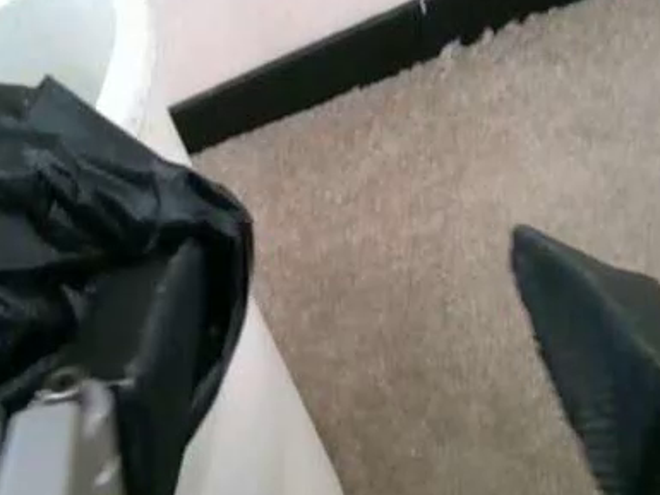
Along the viewing direction, how far away is the point at x=300, y=17 in centimeters? Roughly is fine.
=> 55 cm
Work out how far the point at x=429, y=451 is from the camera's viewpoint. (in centimeters) Roughly is fine.
=> 36 cm
Which is further into the scene, the point at x=652, y=112 or the point at x=355, y=175?
=> the point at x=355, y=175
Between the point at x=546, y=480 and the point at x=314, y=420, which is nearer the lens?
=> the point at x=546, y=480
Need depth of the point at x=270, y=166 from the camera. (in centimeters) Roughly is fine.
=> 57 cm
Length of the straight line joining the point at x=314, y=420 and the point at x=429, y=451 in centimeters? Roughly is fine.
=> 9 cm
